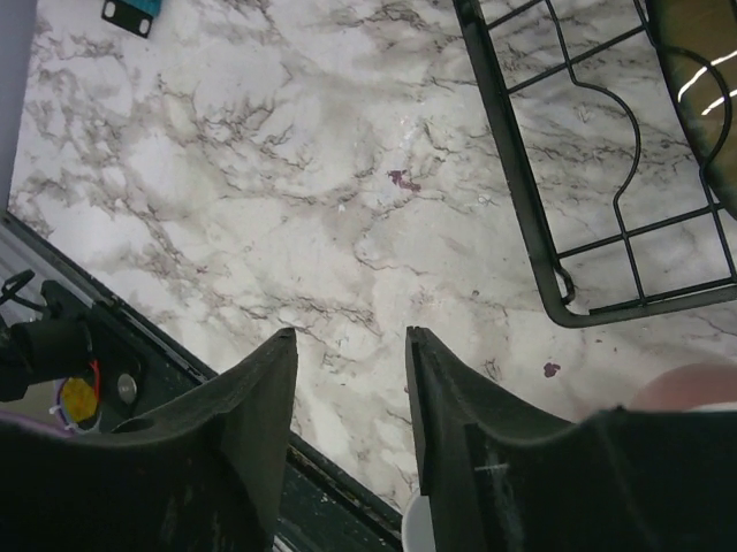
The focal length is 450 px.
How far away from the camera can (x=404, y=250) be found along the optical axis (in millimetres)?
296

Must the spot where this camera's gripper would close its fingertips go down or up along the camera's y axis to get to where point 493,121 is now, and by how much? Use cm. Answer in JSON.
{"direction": "up", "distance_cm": 9.0}

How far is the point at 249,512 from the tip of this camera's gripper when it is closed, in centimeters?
6.6

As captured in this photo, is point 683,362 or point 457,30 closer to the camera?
point 683,362

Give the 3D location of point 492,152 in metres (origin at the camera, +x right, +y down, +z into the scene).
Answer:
(0.071, -0.075, 0.265)

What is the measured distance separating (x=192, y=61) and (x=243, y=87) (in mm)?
69

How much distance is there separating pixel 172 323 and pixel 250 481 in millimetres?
363

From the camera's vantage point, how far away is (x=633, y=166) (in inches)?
9.03

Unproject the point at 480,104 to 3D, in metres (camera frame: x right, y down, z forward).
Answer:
(0.065, -0.104, 0.267)

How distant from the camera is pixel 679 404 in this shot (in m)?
0.212

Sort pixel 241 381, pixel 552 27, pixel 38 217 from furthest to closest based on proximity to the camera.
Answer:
pixel 38 217
pixel 552 27
pixel 241 381

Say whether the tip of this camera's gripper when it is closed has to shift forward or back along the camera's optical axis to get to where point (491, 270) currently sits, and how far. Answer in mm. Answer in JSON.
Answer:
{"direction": "forward", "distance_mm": 120}

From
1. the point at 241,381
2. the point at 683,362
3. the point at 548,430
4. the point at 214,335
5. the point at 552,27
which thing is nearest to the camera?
the point at 548,430

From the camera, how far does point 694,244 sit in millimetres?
218

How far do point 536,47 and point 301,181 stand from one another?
0.177m

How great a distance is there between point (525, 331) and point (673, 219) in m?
0.094

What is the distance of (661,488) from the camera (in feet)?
0.098

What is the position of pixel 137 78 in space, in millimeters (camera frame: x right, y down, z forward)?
(-225, -192, 428)

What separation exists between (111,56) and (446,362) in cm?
50.2

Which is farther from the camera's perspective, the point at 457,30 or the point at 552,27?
the point at 457,30

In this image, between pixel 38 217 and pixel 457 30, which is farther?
pixel 38 217

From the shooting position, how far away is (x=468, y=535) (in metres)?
0.071

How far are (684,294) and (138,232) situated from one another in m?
0.443

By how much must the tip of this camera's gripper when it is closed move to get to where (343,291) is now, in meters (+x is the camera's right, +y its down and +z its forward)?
(-0.014, -0.011, 0.173)

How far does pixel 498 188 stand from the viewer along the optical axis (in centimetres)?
26.5

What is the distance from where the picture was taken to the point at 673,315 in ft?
0.735

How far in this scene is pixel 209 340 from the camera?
395 mm
